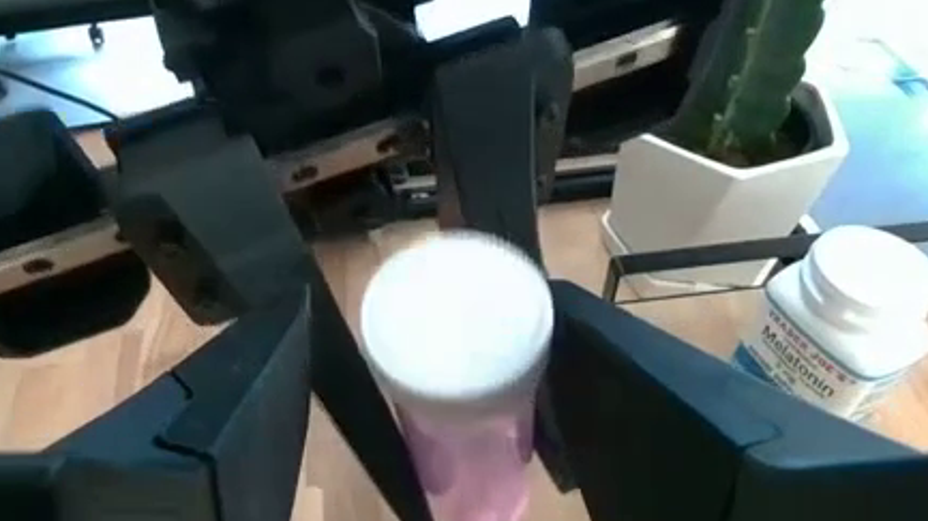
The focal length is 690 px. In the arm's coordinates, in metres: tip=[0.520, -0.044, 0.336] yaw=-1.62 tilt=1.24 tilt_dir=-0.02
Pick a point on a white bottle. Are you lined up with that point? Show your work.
White bottle: pixel (836, 339)
Going straight down, the gripper lands at: (441, 308)
Offset right in the picture ≈ 0.145 m
Offset up in the picture ≈ 0.083 m (as if seen from straight overhead; perspective puts the point's pixel below the landing spot)
Picture right, in the arm's axes = (cos(yaw), sin(yaw)) = (cos(-1.62), sin(-1.62)) = (-0.049, -0.999)
Picture up, in the arm's axes = (-sin(yaw), cos(yaw)) = (0.999, -0.049)
Move = offset right × picture right + offset up × picture up = 0.145 × (-0.049, -0.999) + 0.083 × (0.999, -0.049) = (0.076, -0.149) m
Target = tip + move = (0.520, -0.044) + (0.076, -0.149) = (0.596, -0.193) m
Length of the move = √(0.076² + (-0.149)²) = 0.167 m
Lined up (within 0.02 m)? 0.167 ≥ 0.02, so no
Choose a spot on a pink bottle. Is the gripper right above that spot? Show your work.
Pink bottle: pixel (455, 299)
Going straight down, the gripper lands at: (441, 308)
Offset right in the picture ≈ 0.001 m
Offset up in the picture ≈ -0.007 m
Picture right, in the arm's axes = (cos(yaw), sin(yaw)) = (cos(-1.62), sin(-1.62)) = (-0.049, -0.999)
Picture up, in the arm's axes = (-sin(yaw), cos(yaw)) = (0.999, -0.049)
Move = offset right × picture right + offset up × picture up = 0.001 × (-0.049, -0.999) + (-0.007) × (0.999, -0.049) = (-0.007, -0.001) m
Target = tip + move = (0.520, -0.044) + (-0.007, -0.001) = (0.513, -0.045) m
Length of the move = √((-0.007)² + (-0.001)²) = 0.007 m
Lined up (within 0.02 m)? 0.007 < 0.02, so yes
